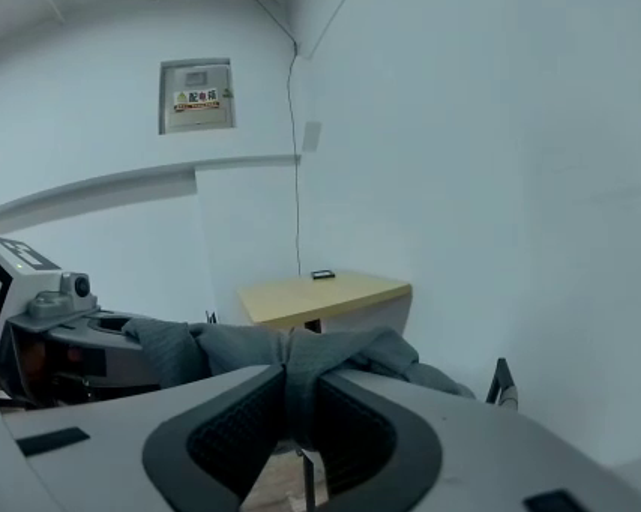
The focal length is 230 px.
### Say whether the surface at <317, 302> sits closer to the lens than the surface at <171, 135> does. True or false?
true

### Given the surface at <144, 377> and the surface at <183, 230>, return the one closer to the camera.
the surface at <144, 377>

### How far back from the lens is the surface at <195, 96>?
109.8cm

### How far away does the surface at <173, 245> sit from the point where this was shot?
119.9cm

